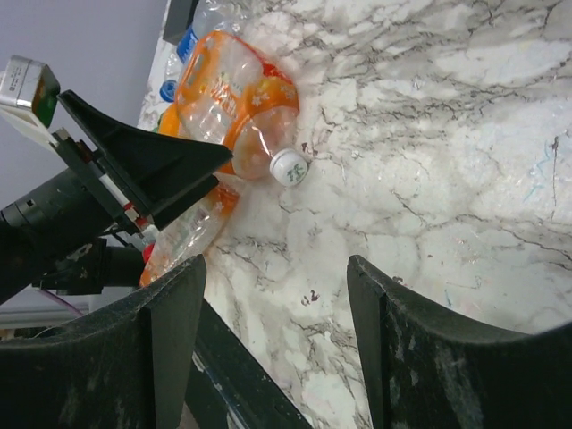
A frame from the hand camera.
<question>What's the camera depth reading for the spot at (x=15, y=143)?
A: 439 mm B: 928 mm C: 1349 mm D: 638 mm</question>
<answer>D</answer>
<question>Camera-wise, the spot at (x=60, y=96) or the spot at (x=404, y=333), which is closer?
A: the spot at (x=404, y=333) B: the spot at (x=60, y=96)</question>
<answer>A</answer>
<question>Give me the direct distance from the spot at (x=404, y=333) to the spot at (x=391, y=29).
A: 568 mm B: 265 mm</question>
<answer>B</answer>
